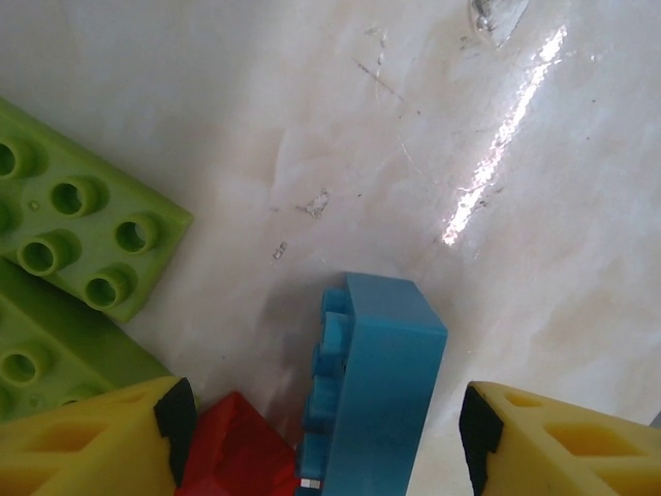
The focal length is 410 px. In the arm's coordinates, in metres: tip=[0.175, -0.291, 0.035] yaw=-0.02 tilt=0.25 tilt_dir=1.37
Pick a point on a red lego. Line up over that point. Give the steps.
Red lego: pixel (232, 455)
Where the gripper would land: (327, 399)
Gap right in the picture ≈ -0.023 m
Gap up in the picture ≈ -0.016 m
Picture right, in the arm's axes = (cos(yaw), sin(yaw)) = (cos(-0.02), sin(-0.02)) = (1.000, -0.020)
Picture up, in the arm's axes = (-sin(yaw), cos(yaw)) = (0.020, 1.000)
Move = gap right * picture right + gap up * picture up = -0.023 * (1.000, -0.020) + (-0.016) * (0.020, 1.000) = (-0.023, -0.016) m
New position = tip + move = (0.175, -0.291) + (-0.023, -0.016) = (0.152, -0.307) m
Distance to move = sqrt((-0.023)^2 + (-0.016)^2) = 0.028 m
Lined up to begin with (within 0.02 m)? 0.028 >= 0.02, so no
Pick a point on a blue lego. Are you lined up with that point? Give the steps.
Blue lego: pixel (377, 393)
Where the gripper would land: (327, 399)
Gap right in the picture ≈ 0.010 m
Gap up in the picture ≈ 0.007 m
Picture right, in the arm's axes = (cos(yaw), sin(yaw)) = (cos(-0.02), sin(-0.02)) = (1.000, -0.020)
Picture up, in the arm's axes = (-sin(yaw), cos(yaw)) = (0.020, 1.000)
Move = gap right * picture right + gap up * picture up = 0.010 * (1.000, -0.020) + 0.007 * (0.020, 1.000) = (0.010, 0.007) m
New position = tip + move = (0.175, -0.291) + (0.010, 0.007) = (0.185, -0.284) m
Distance to move = sqrt(0.010^2 + 0.007^2) = 0.012 m
Lined up (within 0.02 m)? 0.012 < 0.02, so yes
